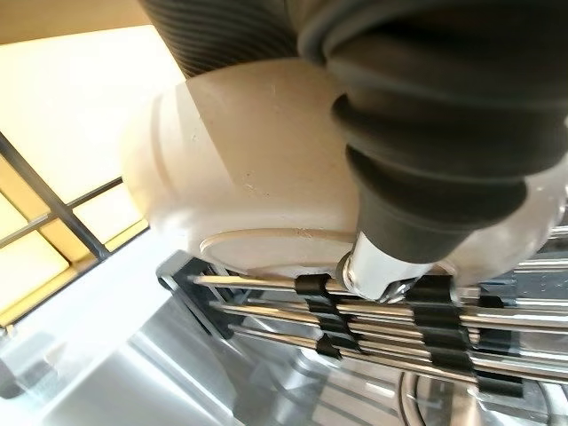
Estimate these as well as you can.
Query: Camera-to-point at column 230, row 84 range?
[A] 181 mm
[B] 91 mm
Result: [B] 91 mm
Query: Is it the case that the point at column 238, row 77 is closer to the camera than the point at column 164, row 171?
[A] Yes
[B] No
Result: [A] Yes
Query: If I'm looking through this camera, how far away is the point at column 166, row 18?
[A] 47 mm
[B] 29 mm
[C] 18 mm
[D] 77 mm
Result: [D] 77 mm
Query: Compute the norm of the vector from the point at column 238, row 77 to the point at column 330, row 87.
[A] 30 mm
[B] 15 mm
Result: [A] 30 mm
